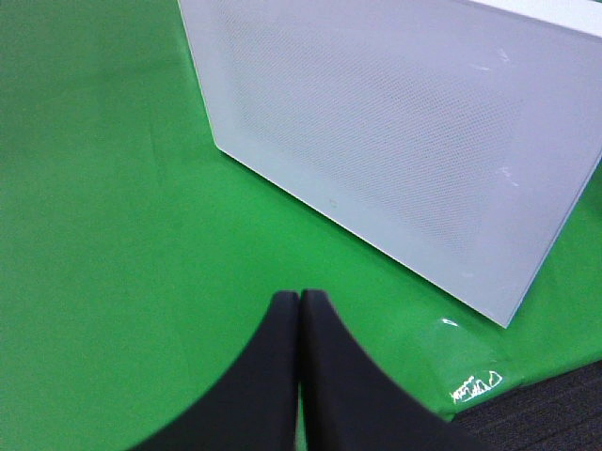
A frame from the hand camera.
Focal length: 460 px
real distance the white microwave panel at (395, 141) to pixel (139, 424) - 0.28m
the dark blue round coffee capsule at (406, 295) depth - Not in view
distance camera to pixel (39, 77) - 0.67m
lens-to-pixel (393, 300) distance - 0.39m
